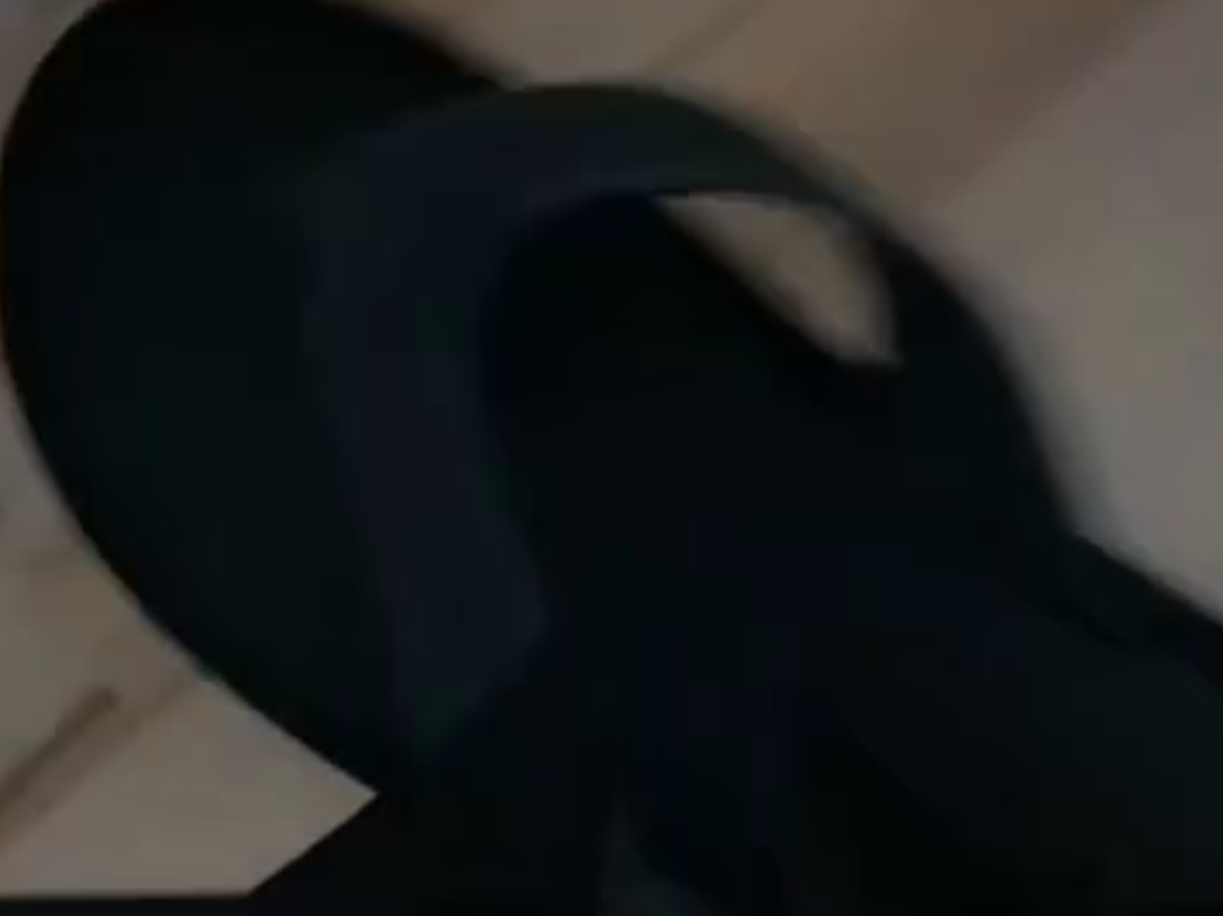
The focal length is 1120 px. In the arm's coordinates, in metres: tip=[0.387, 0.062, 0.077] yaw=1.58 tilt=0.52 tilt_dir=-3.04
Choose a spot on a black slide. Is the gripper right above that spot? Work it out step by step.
Black slide: at (435, 425)
Spot straight below the gripper: (674, 678)
Gap right in the image ≈ -0.039 m
Gap up in the image ≈ 0.041 m
Image right, in the arm's axes = (cos(yaw), sin(yaw)) = (cos(1.58), sin(1.58)) = (-0.009, 1.000)
Image up, in the arm's axes = (-sin(yaw), cos(yaw)) = (-1.000, -0.009)
Move = gap right × image right + gap up × image up = -0.039 × (-0.009, 1.000) + 0.041 × (-1.000, -0.009) = (-0.041, -0.039) m
Goal = tip + move = (0.387, 0.062) + (-0.041, -0.039) = (0.346, 0.023) m
Length of the move = √((-0.041)² + (-0.039)²) = 0.057 m
Lined up (within 0.02 m)? 0.057 ≥ 0.02, so no
